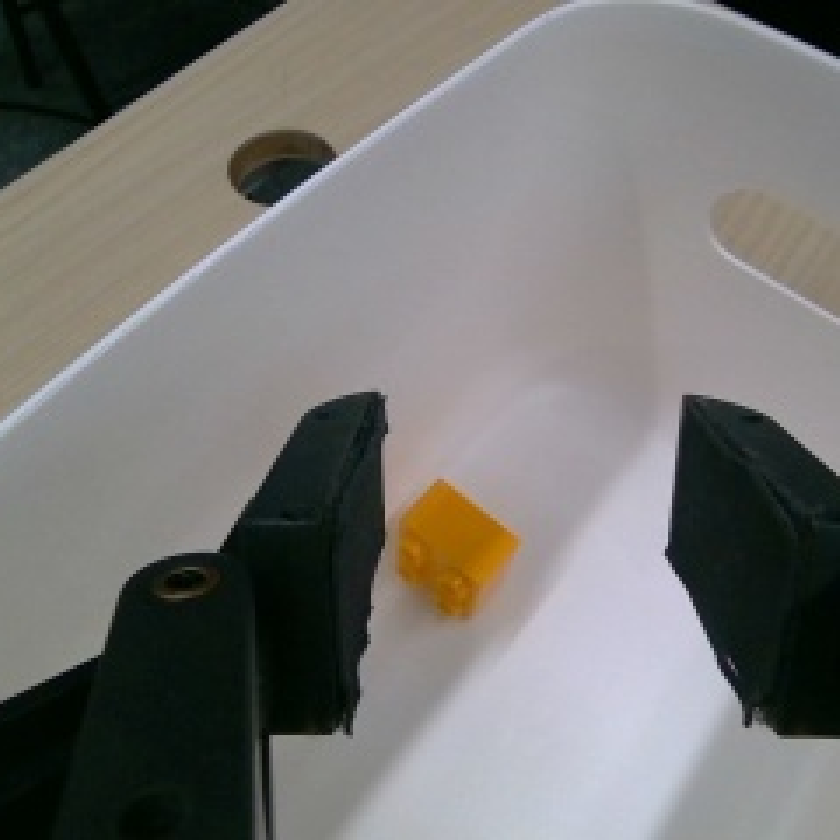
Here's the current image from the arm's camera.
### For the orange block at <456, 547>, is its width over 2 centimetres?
yes

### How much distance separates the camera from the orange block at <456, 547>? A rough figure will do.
I'd estimate 9 inches.

